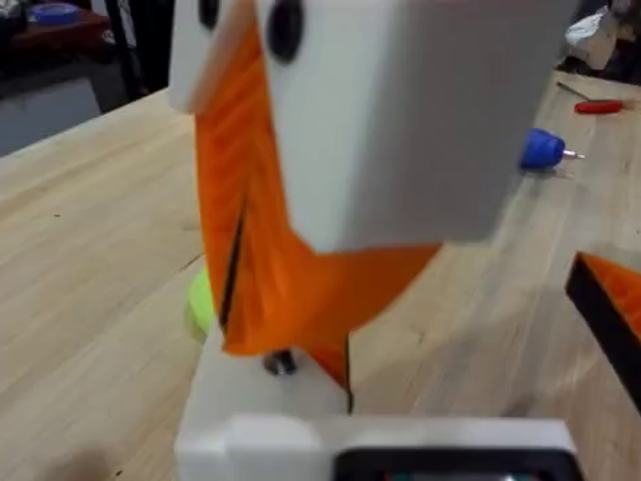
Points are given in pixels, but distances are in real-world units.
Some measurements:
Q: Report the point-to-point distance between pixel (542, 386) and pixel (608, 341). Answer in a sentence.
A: A string stretched from pixel (542, 386) to pixel (608, 341) would measure 25.2 cm.
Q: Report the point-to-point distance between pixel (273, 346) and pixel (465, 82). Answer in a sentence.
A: A string stretched from pixel (273, 346) to pixel (465, 82) would measure 7.2 cm.
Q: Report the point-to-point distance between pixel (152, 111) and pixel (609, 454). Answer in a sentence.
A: A string stretched from pixel (152, 111) to pixel (609, 454) would measure 65.5 cm.
